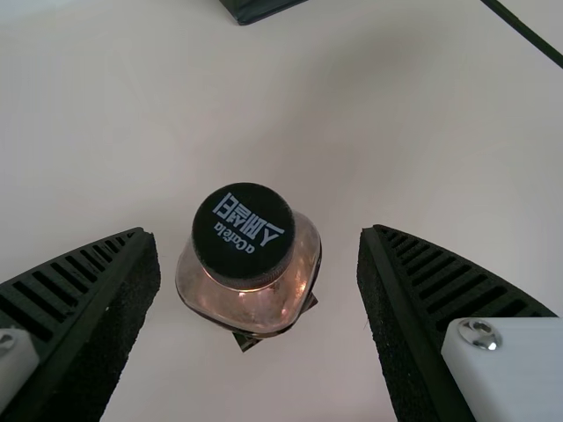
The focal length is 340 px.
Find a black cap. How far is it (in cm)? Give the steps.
Pixel: (243, 229)
Edge pixels: (192, 236), (294, 236)
Span in pixels = 294 − 192 = 102 px
Real span ≈ 3.6 cm
Depth = focal length × real span / span in pixels = 340 × 3.6 / 102 = 12.0 cm
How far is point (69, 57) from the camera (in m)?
0.361
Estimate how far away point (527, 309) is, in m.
0.077
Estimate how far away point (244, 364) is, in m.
0.262
